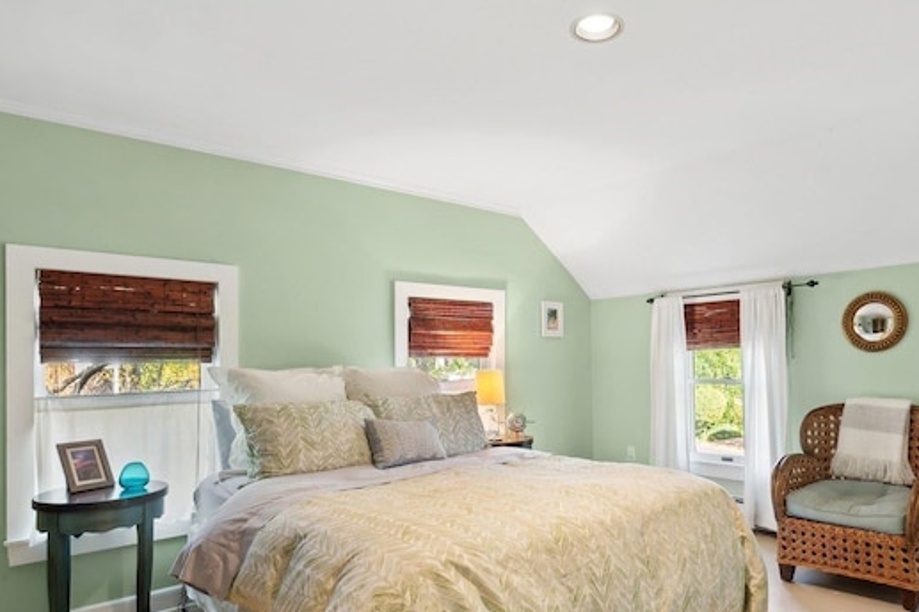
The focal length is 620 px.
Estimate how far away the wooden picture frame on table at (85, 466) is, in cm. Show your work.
Endpoints: (79, 441), (91, 491)
Actual size ≈ 23.9 cm
Size in pixels = sqrt((91 - 79)^2 + (491 - 441)^2) = 51 px
Distance = focal length * actual size / size in pixels = 620 * 23.9 / 51 = 290.5 cm
